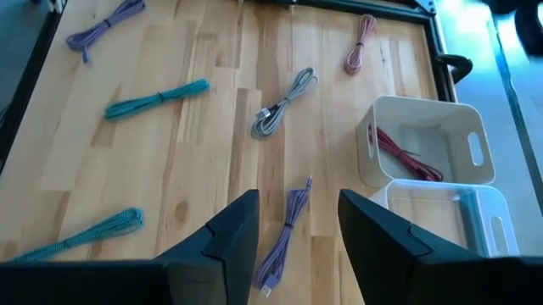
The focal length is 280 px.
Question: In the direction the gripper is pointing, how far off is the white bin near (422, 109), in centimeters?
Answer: ~37.2 cm

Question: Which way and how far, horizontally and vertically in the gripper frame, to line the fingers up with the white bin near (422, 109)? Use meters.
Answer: 0.239 m to the right, then 0.040 m down

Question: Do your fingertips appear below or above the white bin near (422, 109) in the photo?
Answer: below

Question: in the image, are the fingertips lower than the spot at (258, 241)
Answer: no

